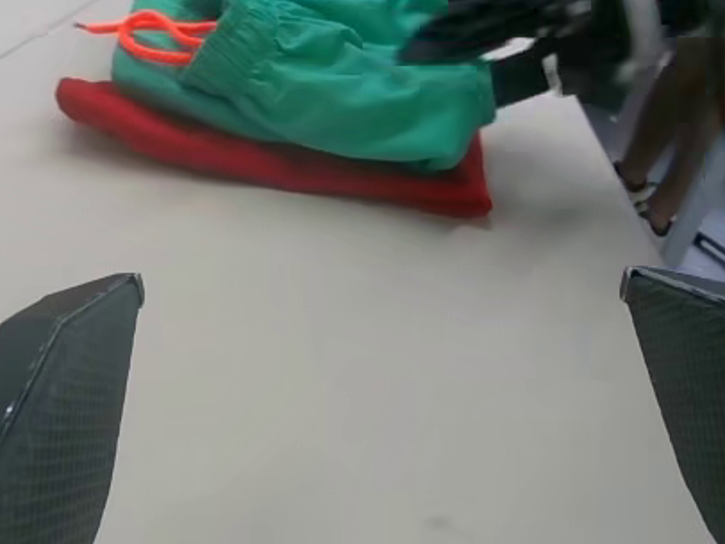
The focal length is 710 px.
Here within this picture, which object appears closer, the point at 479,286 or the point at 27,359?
the point at 27,359

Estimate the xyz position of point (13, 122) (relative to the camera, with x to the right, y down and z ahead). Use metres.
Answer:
(-0.182, -0.078, 0.348)

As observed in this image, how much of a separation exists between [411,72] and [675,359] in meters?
0.269

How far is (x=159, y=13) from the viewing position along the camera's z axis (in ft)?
1.223

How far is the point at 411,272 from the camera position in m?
0.304

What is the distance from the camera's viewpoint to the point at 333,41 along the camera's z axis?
0.346m

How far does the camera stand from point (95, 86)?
1.128 ft

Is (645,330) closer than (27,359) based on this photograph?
No

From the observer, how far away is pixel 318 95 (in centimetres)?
32.6

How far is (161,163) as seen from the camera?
342 mm

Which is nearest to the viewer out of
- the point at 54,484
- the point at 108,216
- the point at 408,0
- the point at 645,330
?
the point at 54,484

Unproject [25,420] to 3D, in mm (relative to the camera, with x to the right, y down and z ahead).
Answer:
(-31, 14, 62)

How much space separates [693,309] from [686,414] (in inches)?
0.52

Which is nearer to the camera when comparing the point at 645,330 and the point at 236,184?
the point at 645,330

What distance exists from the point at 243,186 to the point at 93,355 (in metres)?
0.266

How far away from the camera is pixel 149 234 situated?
289 millimetres

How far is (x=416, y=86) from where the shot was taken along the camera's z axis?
333 mm

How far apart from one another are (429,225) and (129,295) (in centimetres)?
25.6

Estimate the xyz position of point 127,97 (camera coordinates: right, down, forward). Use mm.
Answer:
(-122, -91, 351)

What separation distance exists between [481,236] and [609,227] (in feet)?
0.256

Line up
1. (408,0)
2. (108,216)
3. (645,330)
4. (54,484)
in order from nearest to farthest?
1. (54,484)
2. (645,330)
3. (108,216)
4. (408,0)

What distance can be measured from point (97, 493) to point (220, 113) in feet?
0.951

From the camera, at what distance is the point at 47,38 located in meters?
0.460
